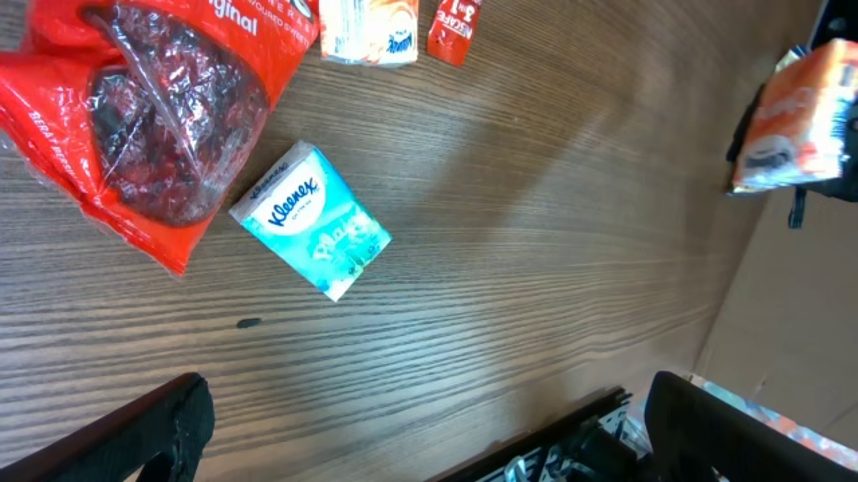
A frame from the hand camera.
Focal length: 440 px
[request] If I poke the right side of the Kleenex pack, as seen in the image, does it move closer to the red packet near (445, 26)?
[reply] No.
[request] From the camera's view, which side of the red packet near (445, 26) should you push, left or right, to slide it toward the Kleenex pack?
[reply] Right.
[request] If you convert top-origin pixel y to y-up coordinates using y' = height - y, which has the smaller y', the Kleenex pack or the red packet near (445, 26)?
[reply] The Kleenex pack.
